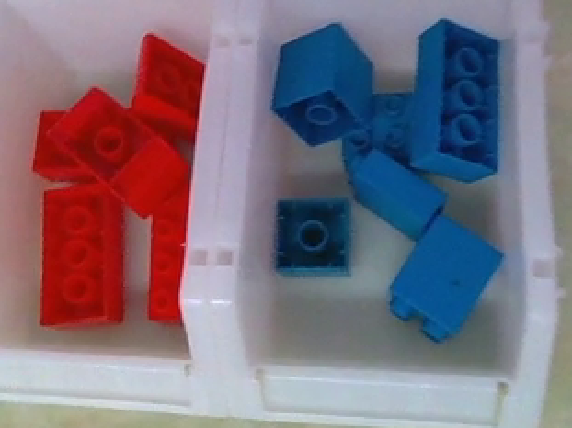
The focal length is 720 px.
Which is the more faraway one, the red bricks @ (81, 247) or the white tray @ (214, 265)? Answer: My answer is the red bricks.
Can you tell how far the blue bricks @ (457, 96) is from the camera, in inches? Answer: Somewhere near 11.7 inches.
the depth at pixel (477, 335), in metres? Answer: Roughly 0.315 metres.
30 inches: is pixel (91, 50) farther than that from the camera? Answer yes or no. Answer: No
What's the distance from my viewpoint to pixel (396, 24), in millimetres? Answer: It's about 310 millimetres away.
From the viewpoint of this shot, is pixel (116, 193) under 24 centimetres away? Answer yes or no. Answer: No
